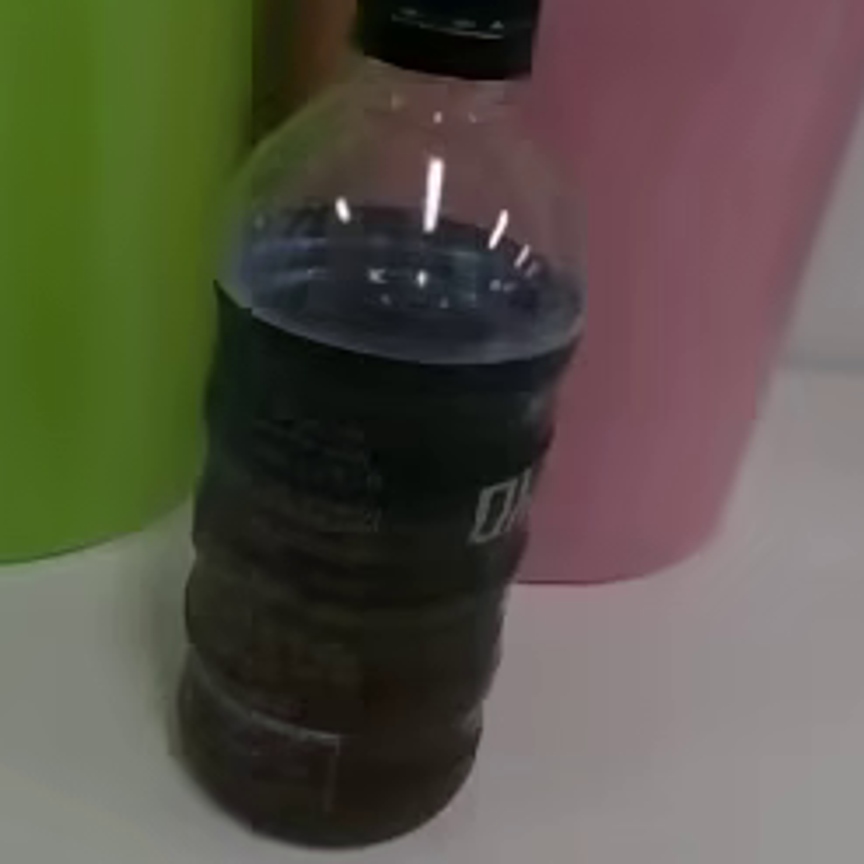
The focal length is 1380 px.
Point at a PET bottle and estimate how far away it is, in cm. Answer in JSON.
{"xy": [372, 432], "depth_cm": 24.0}
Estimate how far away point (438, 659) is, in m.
0.27
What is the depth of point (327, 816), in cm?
29.1
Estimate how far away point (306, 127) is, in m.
0.24
